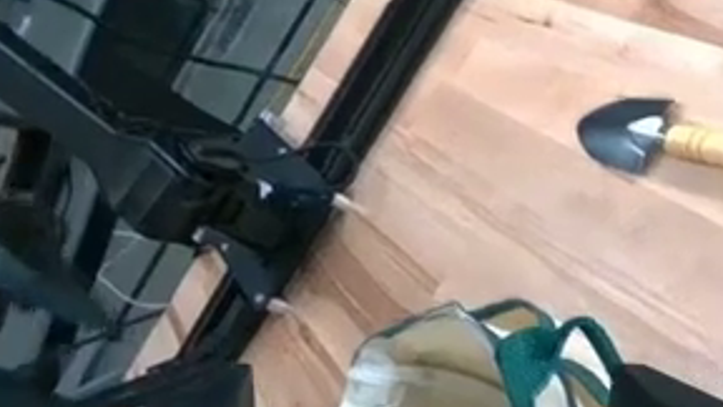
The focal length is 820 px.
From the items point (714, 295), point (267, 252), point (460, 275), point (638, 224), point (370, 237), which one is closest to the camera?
point (714, 295)

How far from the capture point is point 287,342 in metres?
0.671

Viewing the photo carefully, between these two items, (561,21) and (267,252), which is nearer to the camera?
(561,21)

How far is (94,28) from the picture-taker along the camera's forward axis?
40.18 inches

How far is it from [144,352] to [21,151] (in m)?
0.530

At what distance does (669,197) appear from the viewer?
44.2 cm

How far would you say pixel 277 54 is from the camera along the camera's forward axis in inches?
118.96

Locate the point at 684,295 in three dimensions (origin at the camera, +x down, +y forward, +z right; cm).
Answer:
(4.7, 41.0, 16.5)

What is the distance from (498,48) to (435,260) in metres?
0.169

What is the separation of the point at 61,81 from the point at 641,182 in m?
0.437

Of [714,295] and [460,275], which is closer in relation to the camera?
[714,295]

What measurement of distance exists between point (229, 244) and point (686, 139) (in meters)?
0.449

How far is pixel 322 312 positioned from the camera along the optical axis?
0.650 m

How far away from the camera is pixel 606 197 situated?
47.7 cm

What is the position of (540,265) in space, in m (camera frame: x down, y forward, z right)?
(0.038, 0.495, 0.110)

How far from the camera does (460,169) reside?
0.593 metres

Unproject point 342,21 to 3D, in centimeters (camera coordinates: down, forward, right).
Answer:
(-18.0, 82.0, -1.8)

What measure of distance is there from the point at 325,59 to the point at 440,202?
27.7 cm

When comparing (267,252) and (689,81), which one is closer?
(689,81)

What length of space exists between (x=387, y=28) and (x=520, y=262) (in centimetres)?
29.9

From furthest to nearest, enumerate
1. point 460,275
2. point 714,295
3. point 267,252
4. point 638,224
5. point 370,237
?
1. point 267,252
2. point 370,237
3. point 460,275
4. point 638,224
5. point 714,295

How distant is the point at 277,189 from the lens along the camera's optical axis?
0.704 meters

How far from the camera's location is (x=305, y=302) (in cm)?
67.6
